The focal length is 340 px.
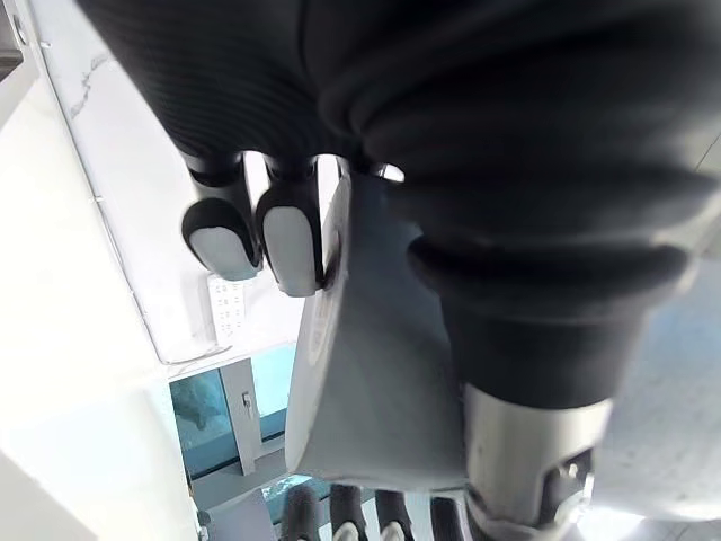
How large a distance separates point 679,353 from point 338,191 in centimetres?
11.1

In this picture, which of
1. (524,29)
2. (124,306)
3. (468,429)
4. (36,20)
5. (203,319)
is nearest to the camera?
(524,29)

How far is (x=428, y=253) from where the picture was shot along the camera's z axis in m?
0.066

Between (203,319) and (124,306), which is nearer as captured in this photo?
(124,306)

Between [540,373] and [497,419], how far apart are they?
0.017m

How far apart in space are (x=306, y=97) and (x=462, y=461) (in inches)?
3.86

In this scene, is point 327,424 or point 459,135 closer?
point 459,135

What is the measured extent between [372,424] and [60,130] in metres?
0.679

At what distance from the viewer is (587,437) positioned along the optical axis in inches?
2.80

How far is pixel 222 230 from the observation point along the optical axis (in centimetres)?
10.1

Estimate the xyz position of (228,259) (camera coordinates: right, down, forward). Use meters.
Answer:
(-0.047, -0.005, 0.110)

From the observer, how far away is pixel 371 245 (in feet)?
0.294

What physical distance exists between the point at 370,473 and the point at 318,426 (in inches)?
0.95

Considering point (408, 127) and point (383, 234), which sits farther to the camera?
point (383, 234)

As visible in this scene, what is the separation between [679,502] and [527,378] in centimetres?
10.1

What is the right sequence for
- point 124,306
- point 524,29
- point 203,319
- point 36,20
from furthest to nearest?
point 203,319 > point 124,306 > point 36,20 > point 524,29

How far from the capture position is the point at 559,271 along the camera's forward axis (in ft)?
0.177

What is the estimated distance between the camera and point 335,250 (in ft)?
0.335

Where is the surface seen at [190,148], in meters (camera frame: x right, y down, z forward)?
(-0.045, -0.032, 0.086)

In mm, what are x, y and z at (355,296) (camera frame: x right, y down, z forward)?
(-4, 5, 88)

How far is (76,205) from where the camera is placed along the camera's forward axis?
49.3cm

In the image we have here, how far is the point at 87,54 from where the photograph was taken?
0.487 meters

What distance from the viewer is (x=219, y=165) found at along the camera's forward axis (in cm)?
9.2
